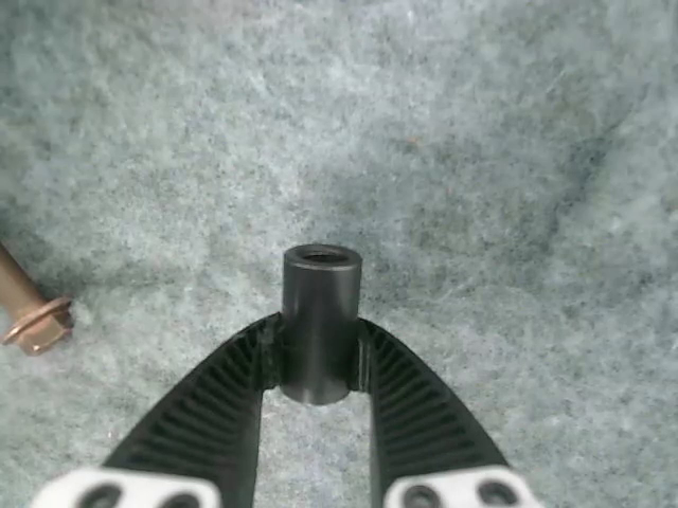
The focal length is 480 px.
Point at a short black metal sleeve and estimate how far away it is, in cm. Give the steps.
Pixel: (321, 274)
Edge pixels: (316, 404), (323, 245)
Size in the image = √((323 − 316)² + (404 − 245)²) = 159 px
Actual size ≈ 3.9 cm
Distance from the camera = focal length × actual size ÷ size in the image = 480 × 3.9 ÷ 159 = 11.8 cm
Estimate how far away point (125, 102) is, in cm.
13.1
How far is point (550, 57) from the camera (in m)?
0.12
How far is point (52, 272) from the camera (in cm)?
14.3
